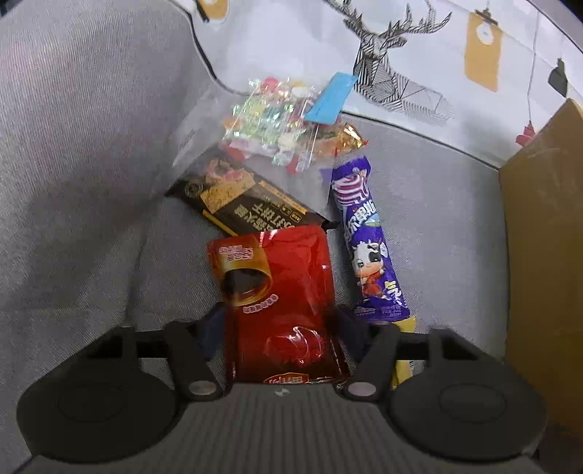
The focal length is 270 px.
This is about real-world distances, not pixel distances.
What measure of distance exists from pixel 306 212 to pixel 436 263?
11.0 cm

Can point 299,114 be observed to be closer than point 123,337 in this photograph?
No

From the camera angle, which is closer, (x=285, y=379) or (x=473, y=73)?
(x=285, y=379)

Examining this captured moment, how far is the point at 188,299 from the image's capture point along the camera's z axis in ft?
0.546

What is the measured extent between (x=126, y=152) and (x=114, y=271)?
0.072 meters

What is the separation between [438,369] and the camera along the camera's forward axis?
61mm

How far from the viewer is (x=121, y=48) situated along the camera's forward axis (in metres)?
0.097

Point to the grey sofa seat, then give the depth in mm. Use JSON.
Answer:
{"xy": [419, 219], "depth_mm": 197}

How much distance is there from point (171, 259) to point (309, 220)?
97mm

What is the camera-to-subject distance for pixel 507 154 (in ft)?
0.762

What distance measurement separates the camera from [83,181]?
10.4 centimetres

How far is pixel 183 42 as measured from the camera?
5.58 inches

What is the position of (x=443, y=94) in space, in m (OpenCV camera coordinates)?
(0.188, -0.178, 0.244)

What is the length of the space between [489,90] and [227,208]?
1.189ft

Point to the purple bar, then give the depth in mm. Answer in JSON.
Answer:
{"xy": [368, 248], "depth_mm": 161}

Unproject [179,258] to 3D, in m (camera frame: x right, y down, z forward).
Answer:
(-0.071, 0.009, 0.175)

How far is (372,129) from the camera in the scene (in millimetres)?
222

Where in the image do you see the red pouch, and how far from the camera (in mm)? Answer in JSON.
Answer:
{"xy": [277, 292], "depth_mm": 143}

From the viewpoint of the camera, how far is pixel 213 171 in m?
0.182
